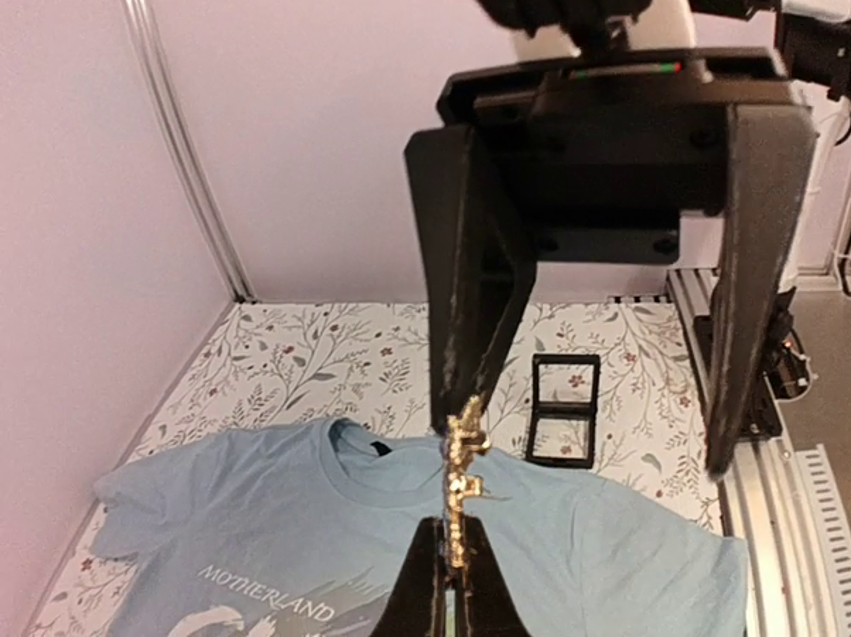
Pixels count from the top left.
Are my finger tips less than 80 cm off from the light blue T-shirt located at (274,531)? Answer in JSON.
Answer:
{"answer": true}
